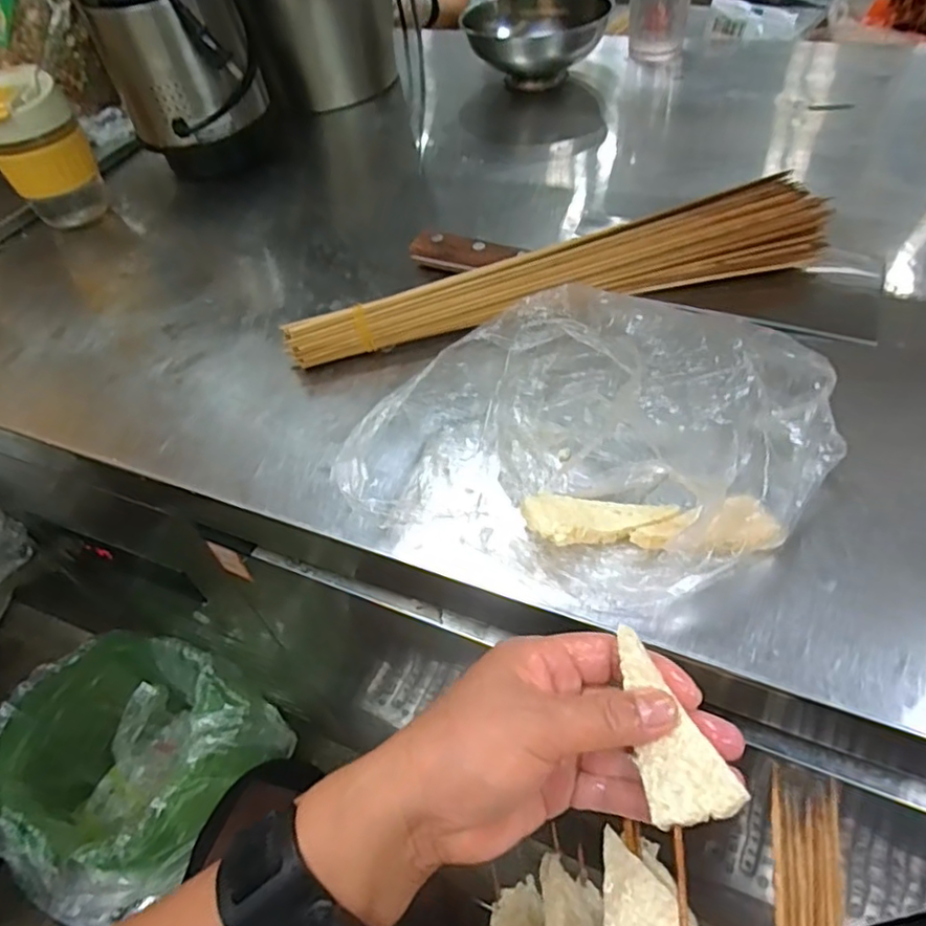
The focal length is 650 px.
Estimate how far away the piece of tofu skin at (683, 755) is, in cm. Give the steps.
Endpoints: (618, 629), (744, 806)
Real span ~ 8.6 cm
Apparent span = sqrt((744 - 618)**2 + (806 - 629)**2) = 217 px
Distance = focal length * real span / apparent span = 650 * 8.6 / 217 = 25.8 cm
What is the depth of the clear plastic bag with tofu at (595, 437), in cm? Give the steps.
Endpoints: (336, 456), (845, 456)
Real span ~ 27.9 cm
Apparent span = 845 - 336 = 509 px
Distance = focal length * real span / apparent span = 650 * 27.9 / 509 = 35.6 cm
